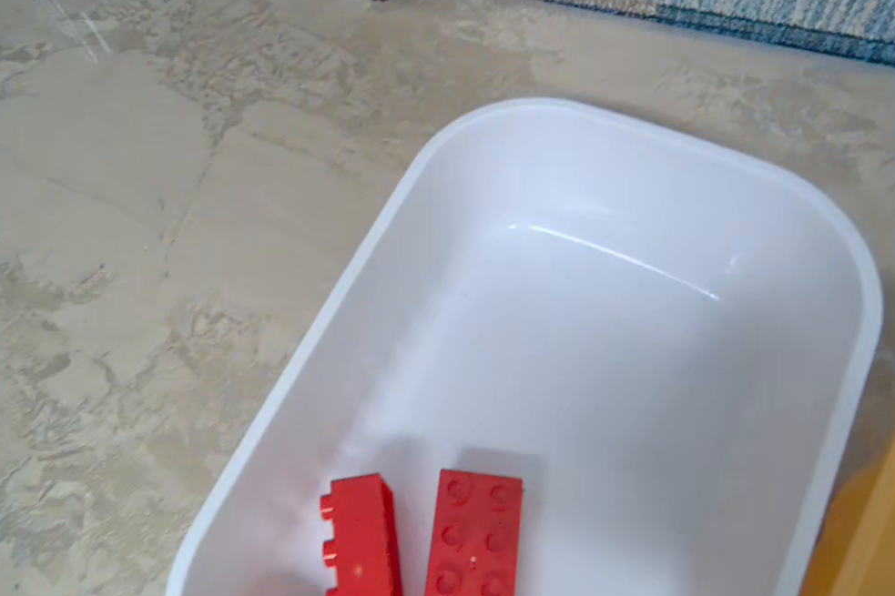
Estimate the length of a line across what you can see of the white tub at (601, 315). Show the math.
True size ≈ 16.3 cm
Edges: (293, 357), (819, 521)
Size in pixels = √((819 - 293)² + (521 - 357)²) = 551 px
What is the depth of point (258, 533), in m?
0.219
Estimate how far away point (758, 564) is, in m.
0.180
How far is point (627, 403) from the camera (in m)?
0.254
